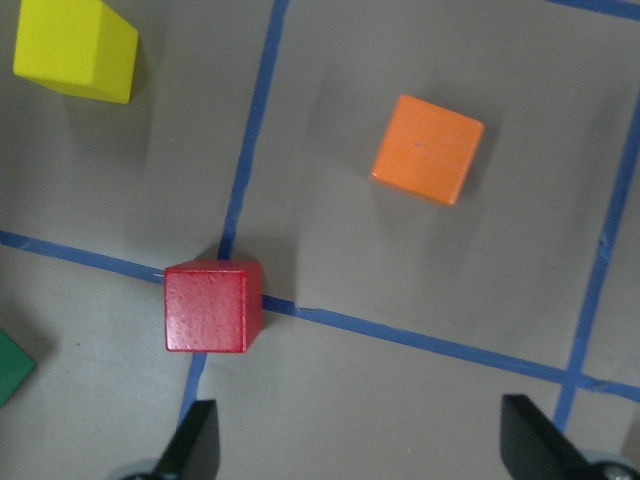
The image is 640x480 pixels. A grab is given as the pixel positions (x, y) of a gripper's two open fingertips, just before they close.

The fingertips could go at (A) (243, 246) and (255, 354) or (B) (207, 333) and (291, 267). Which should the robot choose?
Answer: A

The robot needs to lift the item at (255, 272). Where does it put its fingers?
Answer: [[175, 256], [263, 344]]

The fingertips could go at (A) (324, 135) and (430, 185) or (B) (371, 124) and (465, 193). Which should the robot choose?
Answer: B

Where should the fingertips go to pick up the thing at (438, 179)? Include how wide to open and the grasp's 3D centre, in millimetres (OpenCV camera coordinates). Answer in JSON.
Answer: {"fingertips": [[363, 136], [474, 177]], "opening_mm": 73, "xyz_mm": [60, -52, 288]}

